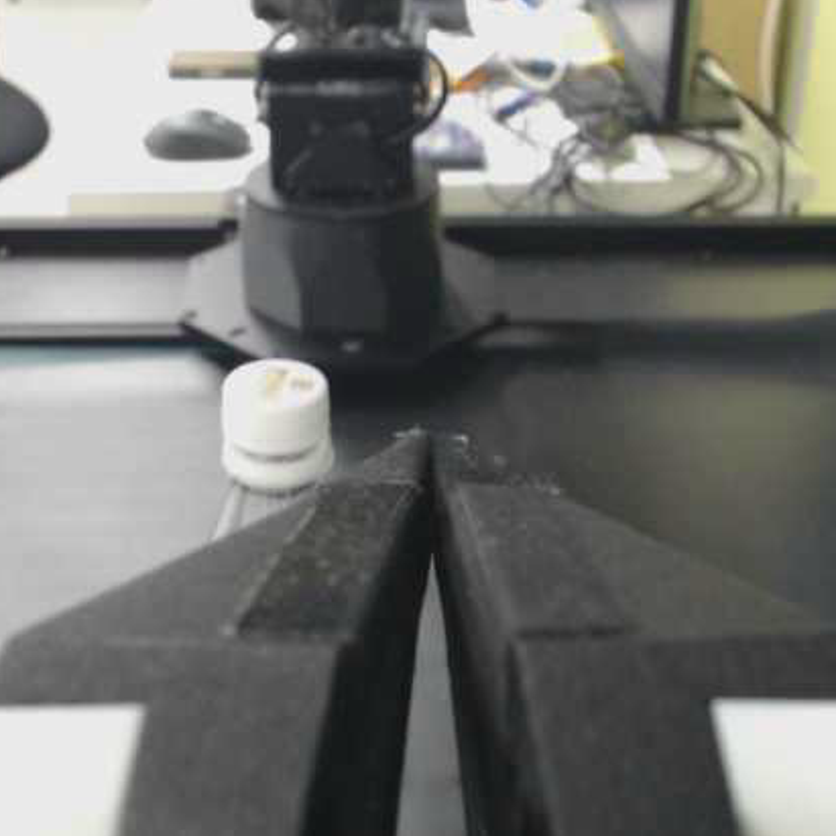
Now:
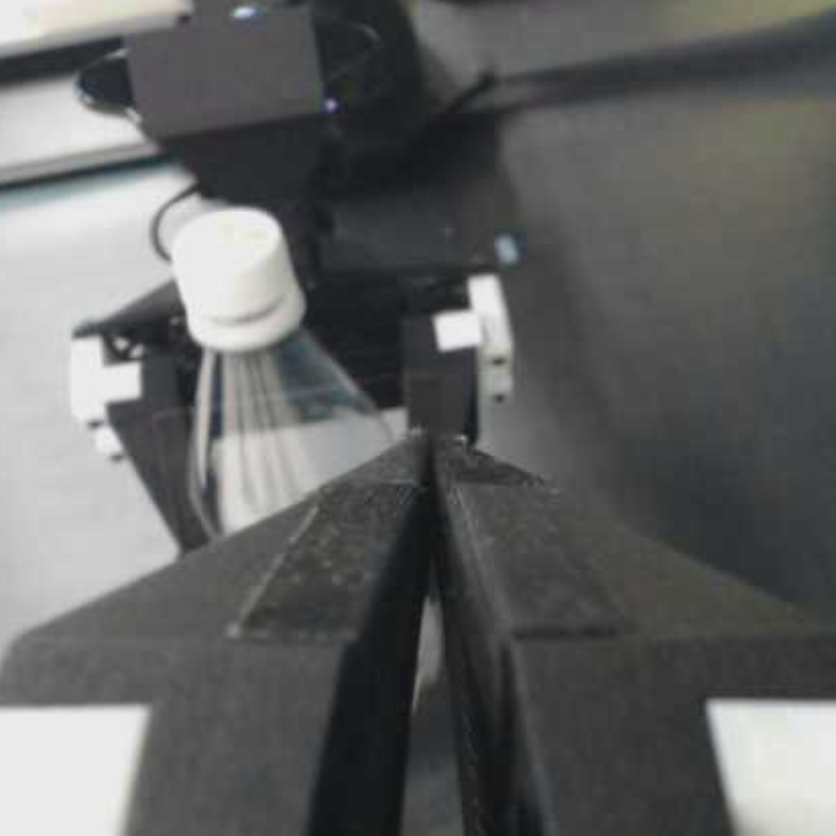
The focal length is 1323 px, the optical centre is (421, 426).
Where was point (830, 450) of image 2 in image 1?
hidden
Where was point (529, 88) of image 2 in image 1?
[539, 335]
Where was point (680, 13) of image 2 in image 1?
[684, 293]
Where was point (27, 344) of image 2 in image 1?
[26, 486]
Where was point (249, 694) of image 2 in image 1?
on the gripper
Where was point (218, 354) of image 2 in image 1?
[244, 489]
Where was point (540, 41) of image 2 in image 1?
[552, 297]
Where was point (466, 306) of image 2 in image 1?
hidden
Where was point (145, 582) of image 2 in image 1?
on the gripper
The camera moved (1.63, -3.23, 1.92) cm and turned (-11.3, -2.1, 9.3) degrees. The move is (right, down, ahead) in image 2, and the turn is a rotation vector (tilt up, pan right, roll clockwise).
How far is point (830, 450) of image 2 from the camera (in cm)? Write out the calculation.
Same point in image 1: hidden, so can't triangulate
Estimated depth ≈ 54.5 cm
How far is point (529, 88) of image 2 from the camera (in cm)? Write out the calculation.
Same point in image 1: (539, 335)
Lens distortion: small
Without the rotation = (539, 335) rotated by (11.3, 2.1, -9.3) degrees = (554, 43)
Shift in y = 43 − 88 = -45 px
Pixels from centre = 43 − 426 = -383 px
Depth = (focal length × move down − pixels from centre × move ahead) ÷ shift = (1323 × (-3.23) − (-383) × 1.92) ÷ (-45) = (-4273.29 − (-735.36)) ÷ (-45) = -3537.93 ÷ (-45) = 78.6 cm
